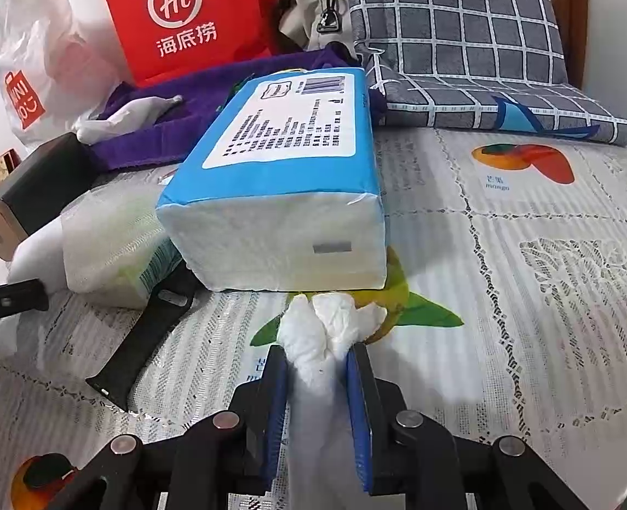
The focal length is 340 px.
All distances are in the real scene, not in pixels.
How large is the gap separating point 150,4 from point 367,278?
0.483m

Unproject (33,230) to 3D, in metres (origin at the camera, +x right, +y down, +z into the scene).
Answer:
(-0.246, -0.025, 0.221)

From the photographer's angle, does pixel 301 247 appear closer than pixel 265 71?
Yes

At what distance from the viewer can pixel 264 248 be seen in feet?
0.435

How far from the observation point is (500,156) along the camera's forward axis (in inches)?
8.23

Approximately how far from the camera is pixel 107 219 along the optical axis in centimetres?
15.5

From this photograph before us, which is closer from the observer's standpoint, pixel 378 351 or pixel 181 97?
pixel 378 351

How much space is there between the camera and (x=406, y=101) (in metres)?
0.235

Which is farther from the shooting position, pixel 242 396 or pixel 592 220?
pixel 592 220

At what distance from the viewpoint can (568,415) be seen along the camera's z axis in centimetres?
8.8

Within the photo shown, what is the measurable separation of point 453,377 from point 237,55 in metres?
0.456

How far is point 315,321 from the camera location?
4.73 inches

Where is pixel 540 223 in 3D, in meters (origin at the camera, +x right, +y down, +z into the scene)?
(0.128, -0.019, 0.159)

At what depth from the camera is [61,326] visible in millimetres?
159

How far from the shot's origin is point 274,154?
0.426 feet

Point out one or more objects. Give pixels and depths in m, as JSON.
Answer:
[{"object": "crumpled white tissue", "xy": [322, 335], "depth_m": 0.115}, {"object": "black strap", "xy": [147, 341], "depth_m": 0.142}, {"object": "blue tissue pack", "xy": [283, 182], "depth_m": 0.117}, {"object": "fruit-print tablecloth", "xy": [557, 281], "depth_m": 0.131}, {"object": "beige bag", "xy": [316, 1], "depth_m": 0.353}]

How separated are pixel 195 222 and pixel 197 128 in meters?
0.169

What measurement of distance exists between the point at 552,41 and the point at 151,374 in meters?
0.503
